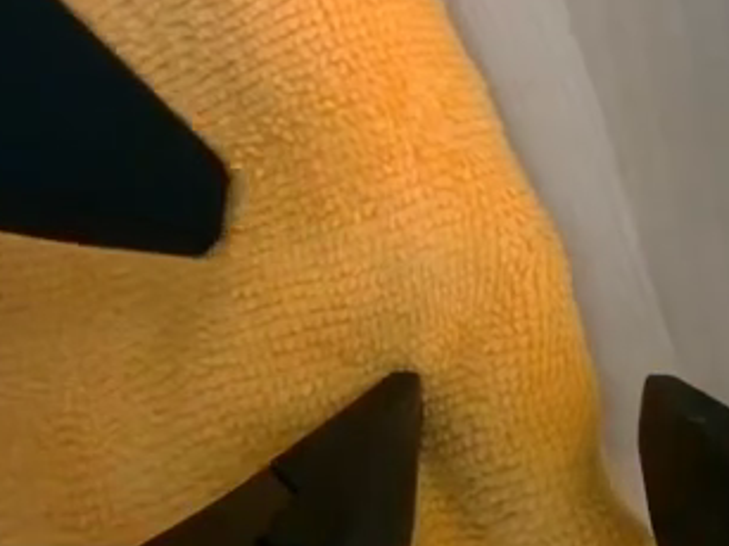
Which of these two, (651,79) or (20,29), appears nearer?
(20,29)

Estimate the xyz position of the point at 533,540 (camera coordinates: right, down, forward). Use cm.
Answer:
(2.5, 4.0, 11.1)

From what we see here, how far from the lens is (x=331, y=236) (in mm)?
115

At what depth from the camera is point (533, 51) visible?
0.13 m

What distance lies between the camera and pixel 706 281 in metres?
0.12

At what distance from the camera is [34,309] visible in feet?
0.42

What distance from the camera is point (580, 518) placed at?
0.365 ft

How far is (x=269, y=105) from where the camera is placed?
0.11 meters

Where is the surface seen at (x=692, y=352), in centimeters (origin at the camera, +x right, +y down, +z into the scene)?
(5.3, 1.3, 11.8)

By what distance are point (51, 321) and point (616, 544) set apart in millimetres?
93

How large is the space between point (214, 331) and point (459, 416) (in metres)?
0.04

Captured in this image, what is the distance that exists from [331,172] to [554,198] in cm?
3.8

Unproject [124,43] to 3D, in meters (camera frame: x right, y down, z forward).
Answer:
(-0.035, -0.034, 0.119)

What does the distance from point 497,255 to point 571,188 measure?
0.069ft

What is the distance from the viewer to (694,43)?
0.12m

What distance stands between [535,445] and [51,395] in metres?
0.07

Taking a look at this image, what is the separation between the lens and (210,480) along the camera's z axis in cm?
11.8

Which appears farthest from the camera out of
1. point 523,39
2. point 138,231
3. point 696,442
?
point 523,39

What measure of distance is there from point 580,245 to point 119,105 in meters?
0.07

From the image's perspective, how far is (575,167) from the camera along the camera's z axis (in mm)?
124

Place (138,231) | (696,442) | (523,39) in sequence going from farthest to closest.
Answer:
(523,39) → (138,231) → (696,442)

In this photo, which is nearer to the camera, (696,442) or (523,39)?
(696,442)
